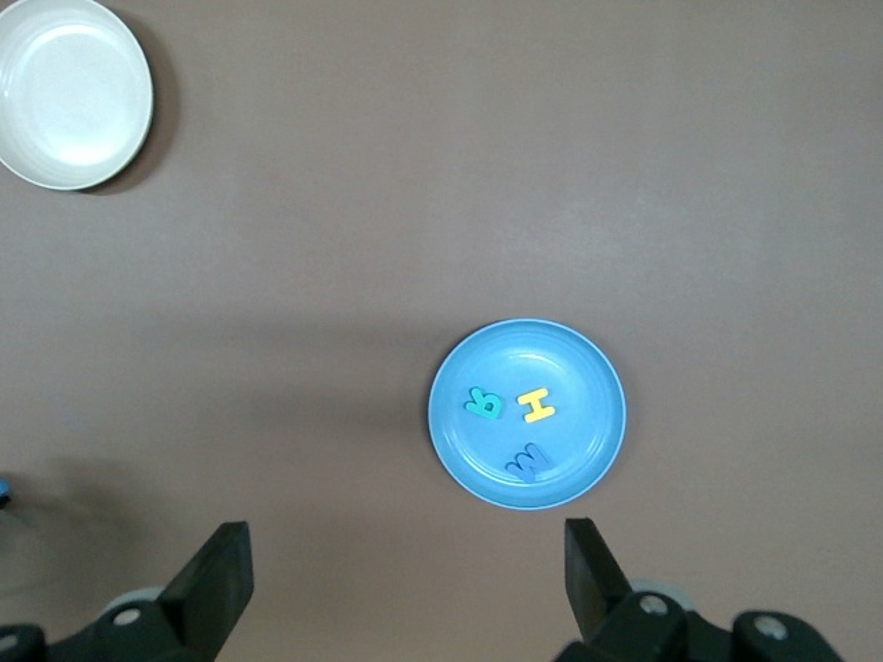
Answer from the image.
Q: how far are the fingertips from the blue plate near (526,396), in millimetres? Answer in JSON.
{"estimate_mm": 400}
